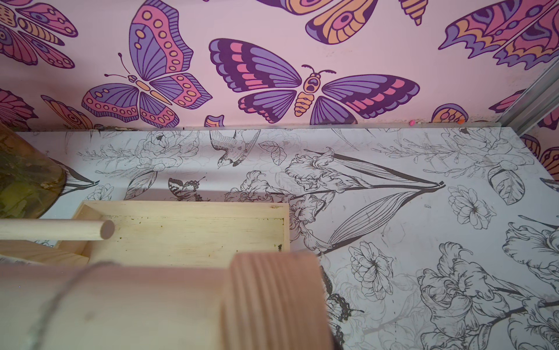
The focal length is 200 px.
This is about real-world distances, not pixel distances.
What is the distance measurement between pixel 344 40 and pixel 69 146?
59.0 cm

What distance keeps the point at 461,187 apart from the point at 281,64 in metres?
0.35

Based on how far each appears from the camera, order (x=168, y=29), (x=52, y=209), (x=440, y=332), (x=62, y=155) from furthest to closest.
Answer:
(x=62, y=155) > (x=52, y=209) > (x=168, y=29) > (x=440, y=332)

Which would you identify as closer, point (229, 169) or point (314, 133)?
point (229, 169)

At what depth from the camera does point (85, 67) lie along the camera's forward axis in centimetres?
37.1

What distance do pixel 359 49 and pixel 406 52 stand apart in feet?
0.25

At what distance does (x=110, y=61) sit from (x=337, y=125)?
0.45 m

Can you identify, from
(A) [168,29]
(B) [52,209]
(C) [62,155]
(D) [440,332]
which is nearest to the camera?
(D) [440,332]

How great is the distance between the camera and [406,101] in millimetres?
382

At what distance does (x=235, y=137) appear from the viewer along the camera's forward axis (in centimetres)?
40.8

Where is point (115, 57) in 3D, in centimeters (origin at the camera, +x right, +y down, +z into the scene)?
(-28.7, -19.2, 35.3)

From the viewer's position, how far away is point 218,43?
1.072 ft

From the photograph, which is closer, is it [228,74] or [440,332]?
[440,332]

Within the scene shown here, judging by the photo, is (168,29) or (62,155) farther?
(62,155)

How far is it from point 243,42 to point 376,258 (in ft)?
1.19

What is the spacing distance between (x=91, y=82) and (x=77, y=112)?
4.36 inches

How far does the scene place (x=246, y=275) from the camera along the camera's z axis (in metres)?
0.08

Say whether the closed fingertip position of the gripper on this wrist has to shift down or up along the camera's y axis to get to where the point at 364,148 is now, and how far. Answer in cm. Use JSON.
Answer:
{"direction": "up", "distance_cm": 9.0}

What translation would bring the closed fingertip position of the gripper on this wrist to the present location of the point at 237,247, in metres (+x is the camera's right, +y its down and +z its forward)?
(-0.054, 0.051, 0.187)

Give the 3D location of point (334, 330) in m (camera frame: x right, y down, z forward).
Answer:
(0.069, 0.170, 0.226)

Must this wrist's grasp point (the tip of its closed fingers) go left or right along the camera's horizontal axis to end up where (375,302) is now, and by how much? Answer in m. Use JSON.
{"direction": "right", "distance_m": 0.122}

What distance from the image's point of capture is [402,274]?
250mm

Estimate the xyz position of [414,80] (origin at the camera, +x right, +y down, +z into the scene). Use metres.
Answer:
(0.250, -0.152, 0.350)

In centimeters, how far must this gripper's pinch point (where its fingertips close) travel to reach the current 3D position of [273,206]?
19.8

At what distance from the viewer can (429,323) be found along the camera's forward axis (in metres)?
0.22

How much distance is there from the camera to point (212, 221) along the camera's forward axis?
0.30 meters

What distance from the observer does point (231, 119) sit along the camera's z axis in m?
0.44
